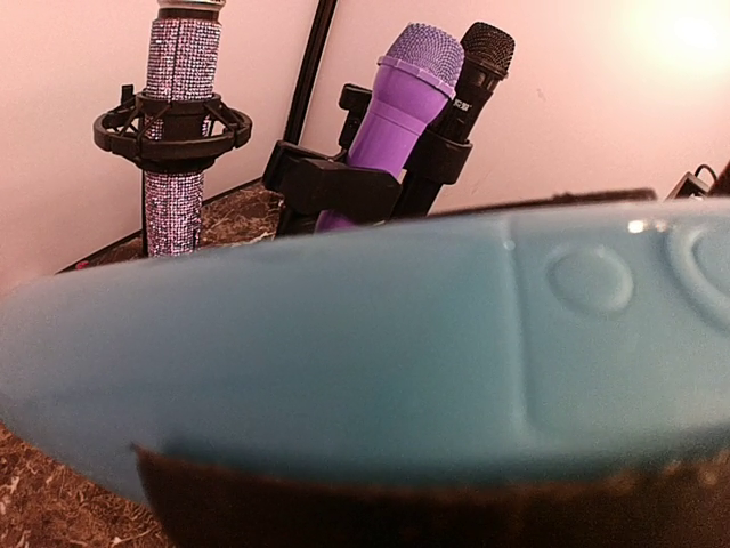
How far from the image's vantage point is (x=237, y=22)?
1.887 feet

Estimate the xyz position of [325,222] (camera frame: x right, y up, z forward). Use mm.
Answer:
(-18, 31, 229)

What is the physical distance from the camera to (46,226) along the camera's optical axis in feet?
1.427

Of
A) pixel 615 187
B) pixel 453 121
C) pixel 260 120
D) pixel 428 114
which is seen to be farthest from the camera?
pixel 260 120

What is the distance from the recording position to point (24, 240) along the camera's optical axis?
0.406 metres

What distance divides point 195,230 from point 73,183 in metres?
0.383

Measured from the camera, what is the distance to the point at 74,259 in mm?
511

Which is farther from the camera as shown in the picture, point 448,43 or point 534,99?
point 534,99

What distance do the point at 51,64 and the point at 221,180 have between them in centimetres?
46.1

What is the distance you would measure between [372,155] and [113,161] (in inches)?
19.06

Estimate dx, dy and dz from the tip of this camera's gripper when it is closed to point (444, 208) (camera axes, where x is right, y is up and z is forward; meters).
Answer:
(0.197, 0.205, 0.768)

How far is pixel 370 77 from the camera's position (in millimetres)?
798

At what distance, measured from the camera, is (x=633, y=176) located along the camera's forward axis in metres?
0.640

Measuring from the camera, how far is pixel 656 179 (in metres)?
0.618

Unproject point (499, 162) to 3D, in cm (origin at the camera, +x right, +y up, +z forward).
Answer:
(30.1, 23.7, 76.3)

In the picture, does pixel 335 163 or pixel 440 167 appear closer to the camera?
pixel 335 163

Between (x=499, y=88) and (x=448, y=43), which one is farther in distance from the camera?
(x=499, y=88)

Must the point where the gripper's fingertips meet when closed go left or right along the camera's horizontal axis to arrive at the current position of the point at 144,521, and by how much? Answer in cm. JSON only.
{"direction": "left", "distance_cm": 19.8}

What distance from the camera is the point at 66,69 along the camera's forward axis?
0.351 m

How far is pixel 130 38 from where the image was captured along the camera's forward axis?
41.1 cm

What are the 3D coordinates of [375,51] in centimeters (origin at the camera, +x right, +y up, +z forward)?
(4.4, 49.1, 76.6)

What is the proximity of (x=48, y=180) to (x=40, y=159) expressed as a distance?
0.036m

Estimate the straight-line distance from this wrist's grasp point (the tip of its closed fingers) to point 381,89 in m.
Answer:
0.195

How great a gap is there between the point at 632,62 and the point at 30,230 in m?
1.053

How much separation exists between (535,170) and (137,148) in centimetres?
75.9

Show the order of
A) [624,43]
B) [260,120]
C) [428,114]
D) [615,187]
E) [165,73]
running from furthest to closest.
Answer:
[260,120], [615,187], [624,43], [428,114], [165,73]
